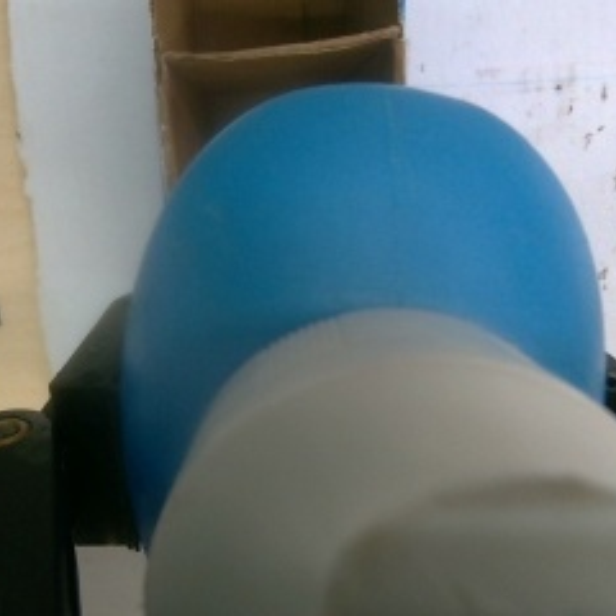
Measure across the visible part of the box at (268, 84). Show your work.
Real size ≈ 9.9 cm
Endpoints: (161, 93), (401, 75)
Size in pixels = √((401 - 161)² + (93 - 75)²) = 241 px
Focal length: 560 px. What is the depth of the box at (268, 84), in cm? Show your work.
Depth = focal length · real size / size in pixels = 560 · 9.9 / 241 = 23.0 cm
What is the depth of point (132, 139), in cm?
39.5
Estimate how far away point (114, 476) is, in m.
0.095
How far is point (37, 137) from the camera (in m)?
0.396
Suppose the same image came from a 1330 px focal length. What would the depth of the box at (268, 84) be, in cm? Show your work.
Depth = focal length · real size / size in pixels = 1330 · 9.9 / 241 = 54.6 cm
